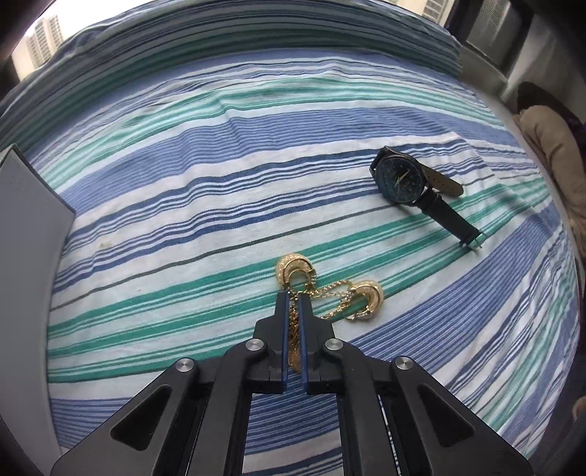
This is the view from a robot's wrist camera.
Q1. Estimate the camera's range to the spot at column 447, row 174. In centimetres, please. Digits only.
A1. 18.3

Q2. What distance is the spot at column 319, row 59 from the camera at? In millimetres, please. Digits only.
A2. 257

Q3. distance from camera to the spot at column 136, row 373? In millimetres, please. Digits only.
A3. 96

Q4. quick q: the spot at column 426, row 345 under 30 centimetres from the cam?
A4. Yep

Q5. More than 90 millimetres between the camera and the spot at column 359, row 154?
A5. Yep

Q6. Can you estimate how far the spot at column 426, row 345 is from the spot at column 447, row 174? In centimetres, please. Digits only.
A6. 16.6

